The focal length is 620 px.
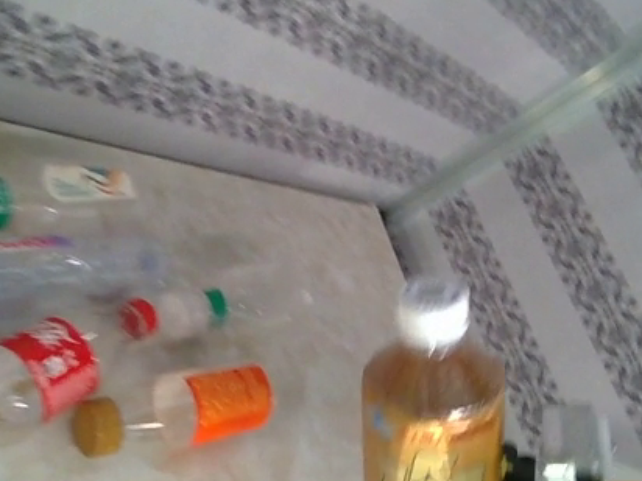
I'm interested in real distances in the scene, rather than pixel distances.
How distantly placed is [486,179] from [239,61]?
0.452m

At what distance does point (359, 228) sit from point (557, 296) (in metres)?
0.273

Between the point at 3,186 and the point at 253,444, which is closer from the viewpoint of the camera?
the point at 3,186

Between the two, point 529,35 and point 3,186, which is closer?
point 3,186

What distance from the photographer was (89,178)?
46.5 centimetres

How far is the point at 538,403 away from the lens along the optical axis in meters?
0.812

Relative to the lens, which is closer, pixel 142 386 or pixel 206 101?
pixel 142 386

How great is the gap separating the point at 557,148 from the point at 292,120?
371 millimetres

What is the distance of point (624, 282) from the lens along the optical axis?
763 millimetres

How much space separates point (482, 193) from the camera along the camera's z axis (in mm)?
896

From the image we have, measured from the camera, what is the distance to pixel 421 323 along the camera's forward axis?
9.96 inches

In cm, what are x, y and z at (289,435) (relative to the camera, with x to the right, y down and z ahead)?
(-3.0, 18.3, 56.4)

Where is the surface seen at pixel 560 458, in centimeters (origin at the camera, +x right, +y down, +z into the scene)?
(10.7, 9.8, 27.4)

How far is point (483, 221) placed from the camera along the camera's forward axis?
89.0cm

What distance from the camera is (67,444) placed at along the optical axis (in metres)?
0.407

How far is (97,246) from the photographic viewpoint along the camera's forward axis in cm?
44.8

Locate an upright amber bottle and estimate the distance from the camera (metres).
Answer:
(433, 436), 0.262 metres

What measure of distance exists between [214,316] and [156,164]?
0.194 meters
